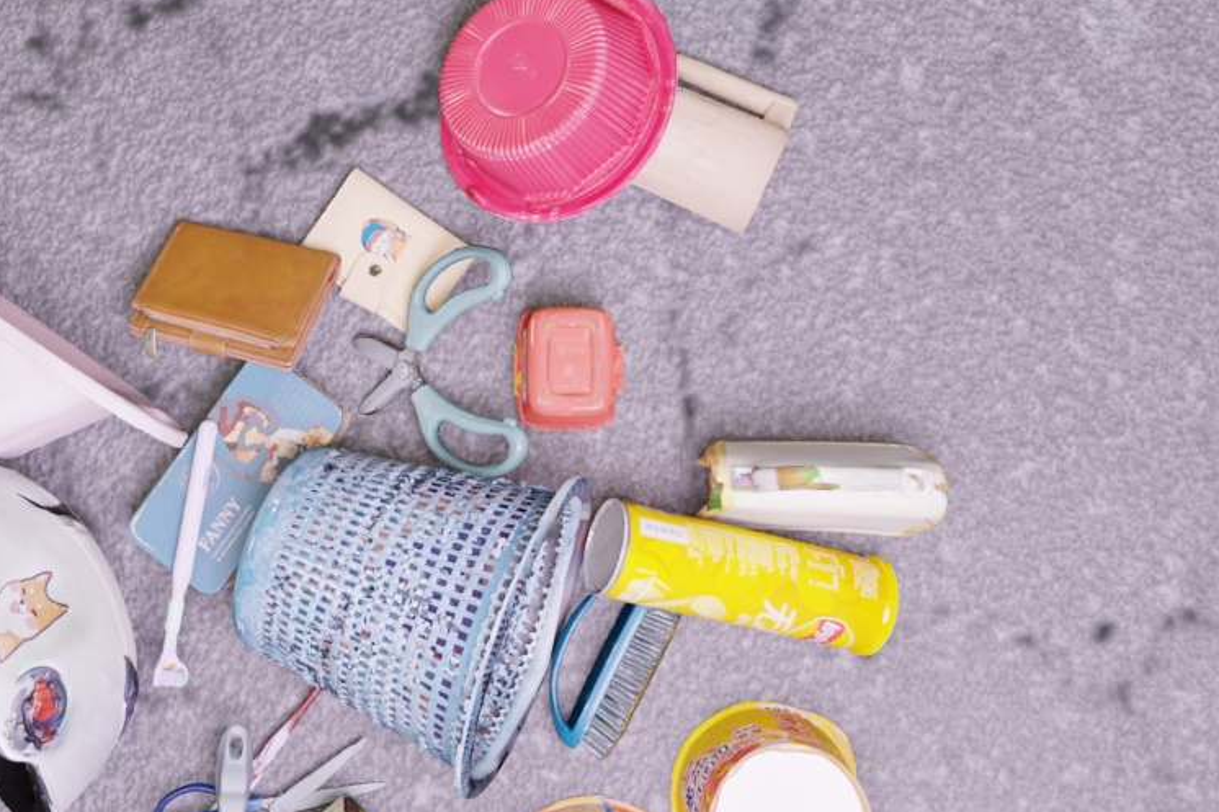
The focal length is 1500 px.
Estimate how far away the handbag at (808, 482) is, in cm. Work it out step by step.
Edge pixels: (708, 481), (949, 490)
Actual size across the line of sight ~ 16.6 cm
Size in pixels = sqrt((949 - 708)**2 + (490 - 481)**2) = 241 px
Distance from the camera = focal length * actual size / size in pixels = 1500 * 16.6 / 241 = 103.3 cm
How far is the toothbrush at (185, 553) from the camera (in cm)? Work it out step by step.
Edge pixels: (202, 422), (168, 687)
Actual size across the line of sight ~ 18.9 cm
Size in pixels = sqrt((202 - 168)**2 + (687 - 422)**2) = 267 px
Distance from the camera = focal length * actual size / size in pixels = 1500 * 18.9 / 267 = 106.2 cm
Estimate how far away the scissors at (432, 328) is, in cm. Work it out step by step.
Edge pixels: (465, 246), (467, 473)
Actual size across the line of sight ~ 16.5 cm
Size in pixels = sqrt((467 - 465)**2 + (473 - 246)**2) = 227 px
Distance from the camera = focal length * actual size / size in pixels = 1500 * 16.5 / 227 = 109.0 cm
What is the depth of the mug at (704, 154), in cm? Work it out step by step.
Edge pixels: (739, 77), (685, 209)
Actual size across the line of sight ~ 10.7 cm
Size in pixels = sqrt((739 - 685)**2 + (209 - 77)**2) = 143 px
Distance from the camera = focal length * actual size / size in pixels = 1500 * 10.7 / 143 = 112.2 cm
